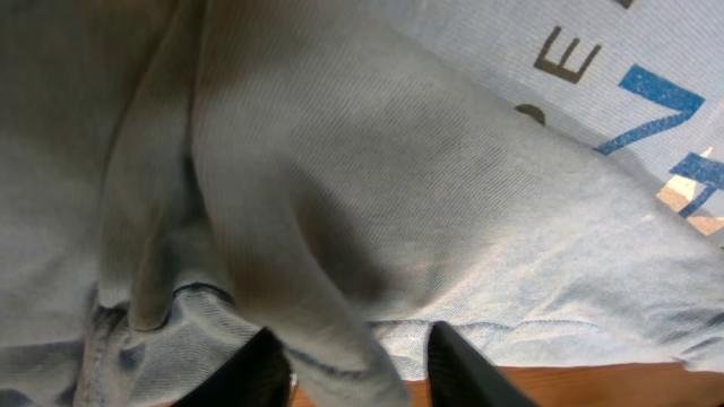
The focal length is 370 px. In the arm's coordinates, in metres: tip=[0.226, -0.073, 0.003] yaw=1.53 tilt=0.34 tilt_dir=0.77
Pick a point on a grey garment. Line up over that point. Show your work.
Grey garment: at (337, 193)
Spot straight below the gripper: (359, 334)
Offset right in the picture ≈ -0.003 m
Offset up in the picture ≈ 0.039 m
Picture right, in the arm's axes = (cos(yaw), sin(yaw)) = (cos(1.53), sin(1.53)) = (0.041, 0.999)
Picture up, in the arm's axes = (-sin(yaw), cos(yaw)) = (-0.999, 0.041)
Move = offset right × picture right + offset up × picture up = -0.003 × (0.041, 0.999) + 0.039 × (-0.999, 0.041) = (-0.039, -0.001) m
Target = tip + move = (0.226, -0.073) + (-0.039, -0.001) = (0.187, -0.074) m
Distance to move = √((-0.039)² + (-0.001)²) = 0.039 m
Already lined up (within 0.02 m)? 0.039 ≥ 0.02, so no
